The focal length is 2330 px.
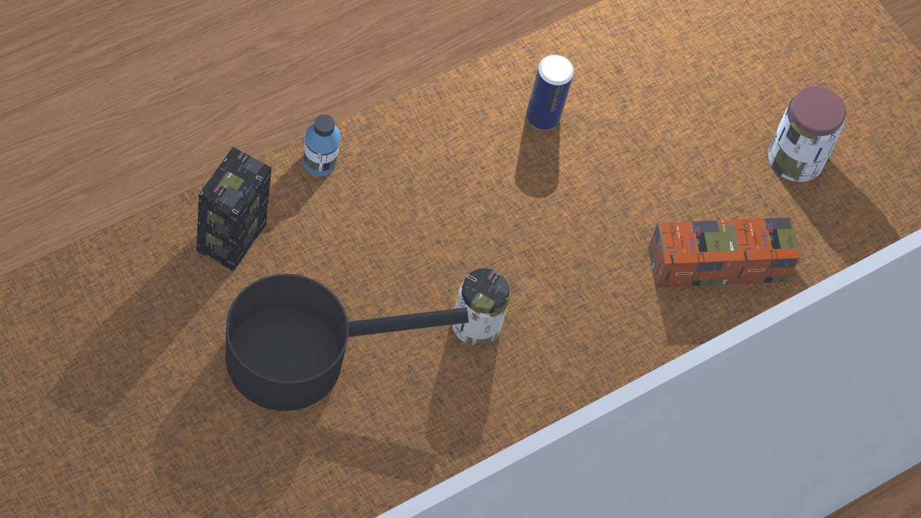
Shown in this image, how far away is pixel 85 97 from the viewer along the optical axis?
428.9 cm

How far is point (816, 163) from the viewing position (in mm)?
3503

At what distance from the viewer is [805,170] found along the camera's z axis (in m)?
3.515

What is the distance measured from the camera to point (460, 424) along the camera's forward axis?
3.288 meters

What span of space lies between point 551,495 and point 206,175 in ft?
4.834

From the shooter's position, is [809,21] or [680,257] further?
[809,21]

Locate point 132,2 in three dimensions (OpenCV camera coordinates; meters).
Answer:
(-0.619, -0.484, 4.402)

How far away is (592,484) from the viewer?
3.031 meters

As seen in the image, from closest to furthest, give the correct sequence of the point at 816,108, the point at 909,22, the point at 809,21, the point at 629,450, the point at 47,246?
the point at 629,450, the point at 816,108, the point at 809,21, the point at 47,246, the point at 909,22

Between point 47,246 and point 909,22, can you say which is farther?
point 909,22

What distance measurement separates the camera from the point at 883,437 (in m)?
3.793

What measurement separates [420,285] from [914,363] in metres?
0.754

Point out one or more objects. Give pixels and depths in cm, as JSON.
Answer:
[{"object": "box", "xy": [723, 252], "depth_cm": 338.9}, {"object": "jar", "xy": [482, 306], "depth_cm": 325.3}]

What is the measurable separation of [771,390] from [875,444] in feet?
2.355

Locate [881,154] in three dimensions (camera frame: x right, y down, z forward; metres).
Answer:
(0.650, -0.161, 3.595)

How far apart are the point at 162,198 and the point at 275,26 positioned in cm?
43.4

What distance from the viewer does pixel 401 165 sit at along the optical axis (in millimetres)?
3481

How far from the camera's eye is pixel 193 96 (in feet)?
14.166
